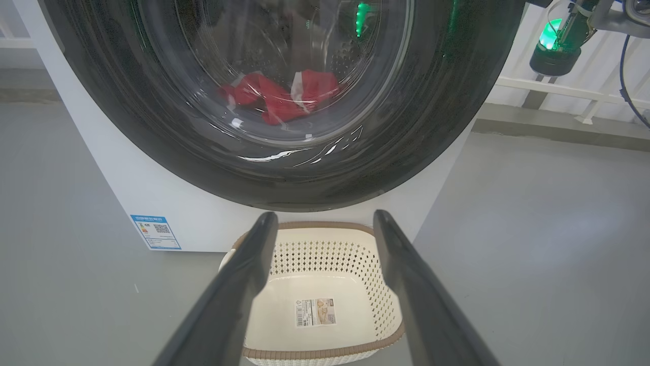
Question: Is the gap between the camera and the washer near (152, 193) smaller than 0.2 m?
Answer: no

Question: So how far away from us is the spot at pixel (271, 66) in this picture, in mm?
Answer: 401 mm

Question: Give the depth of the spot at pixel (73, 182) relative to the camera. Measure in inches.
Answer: 28 in

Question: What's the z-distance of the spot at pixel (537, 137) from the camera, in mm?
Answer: 1306 mm

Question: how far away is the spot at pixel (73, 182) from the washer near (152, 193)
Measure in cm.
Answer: 53 cm

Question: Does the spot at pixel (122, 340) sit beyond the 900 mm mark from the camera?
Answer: no

